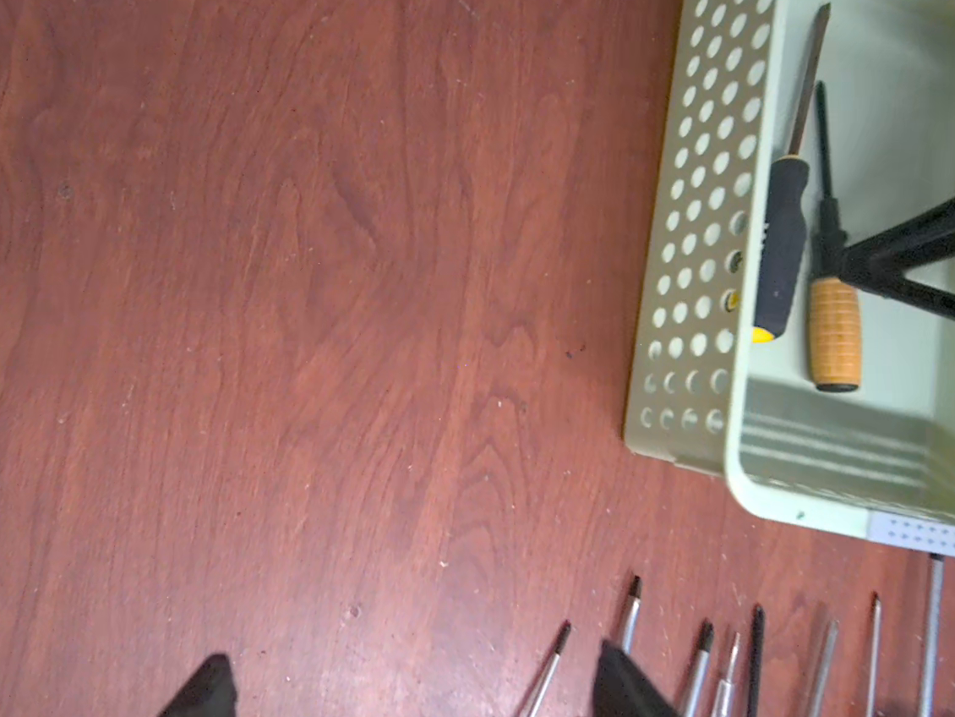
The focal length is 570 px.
Hand cam up/down from the gripper axis for the bin at (701,177): Up.
lateral correction for the bin at (701,177): Right by 13.0 centimetres.
